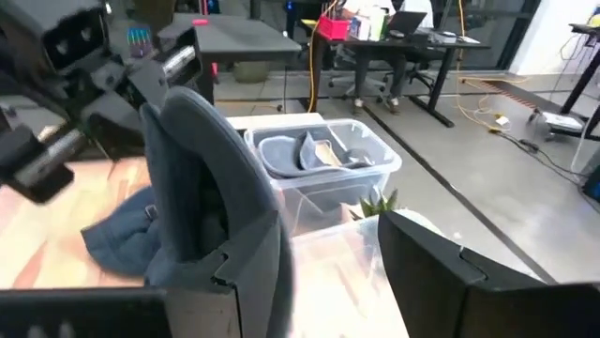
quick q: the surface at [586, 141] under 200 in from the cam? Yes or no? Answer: yes
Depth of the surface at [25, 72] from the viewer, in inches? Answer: 8.6 in
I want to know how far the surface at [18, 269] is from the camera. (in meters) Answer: 0.457 m
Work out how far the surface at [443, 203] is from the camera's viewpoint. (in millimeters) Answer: 2129 mm
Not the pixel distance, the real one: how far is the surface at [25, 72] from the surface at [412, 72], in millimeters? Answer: 3988 mm
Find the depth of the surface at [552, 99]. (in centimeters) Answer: 392.6 cm
